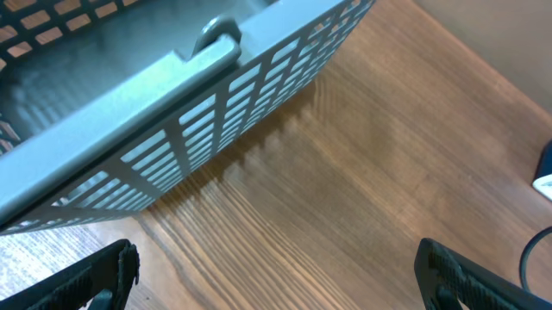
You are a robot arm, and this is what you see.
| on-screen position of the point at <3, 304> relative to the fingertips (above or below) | below |
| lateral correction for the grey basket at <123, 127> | left |
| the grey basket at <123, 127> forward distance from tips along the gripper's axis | 0.8 centimetres |
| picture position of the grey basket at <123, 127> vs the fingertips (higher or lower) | higher |
